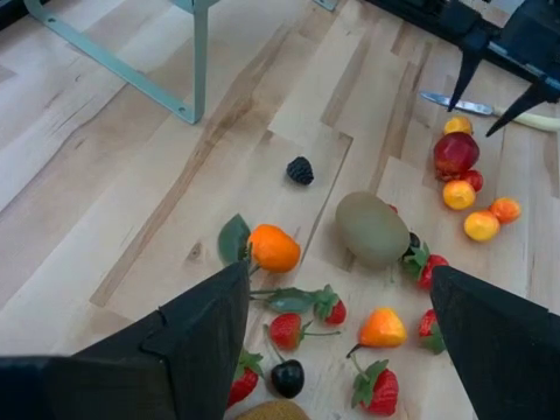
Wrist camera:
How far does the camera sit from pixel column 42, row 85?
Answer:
Somewhere near 365 mm.
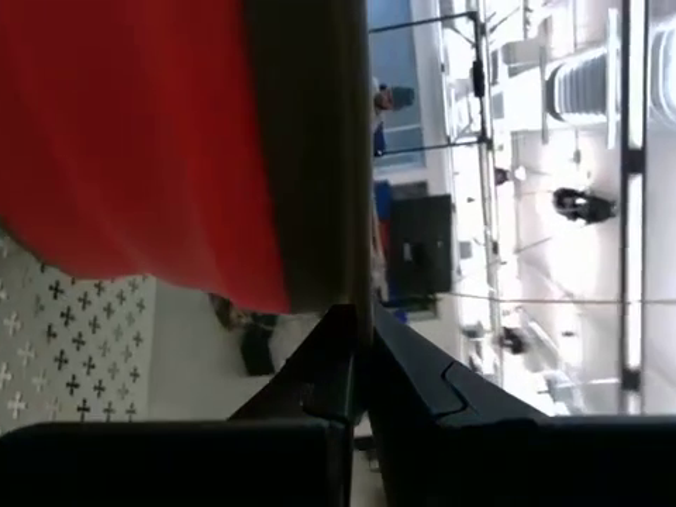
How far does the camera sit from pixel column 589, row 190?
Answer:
Somewhere near 3210 mm.
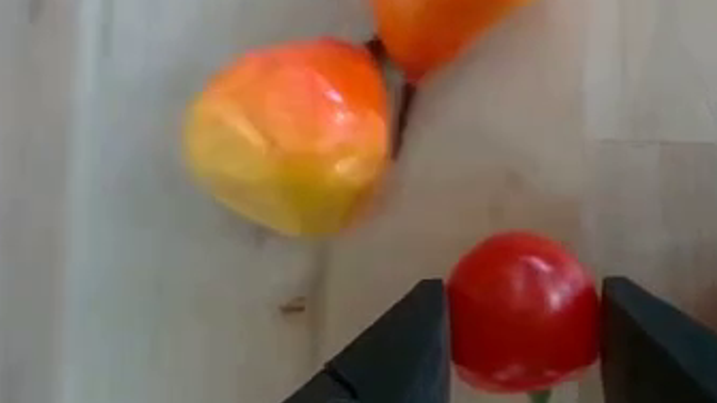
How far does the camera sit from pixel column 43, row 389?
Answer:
Somewhere near 128 mm.
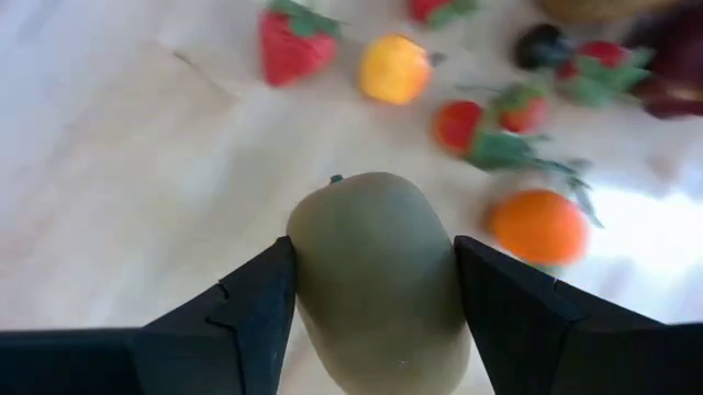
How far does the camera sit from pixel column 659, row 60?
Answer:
Somewhere near 189 mm.
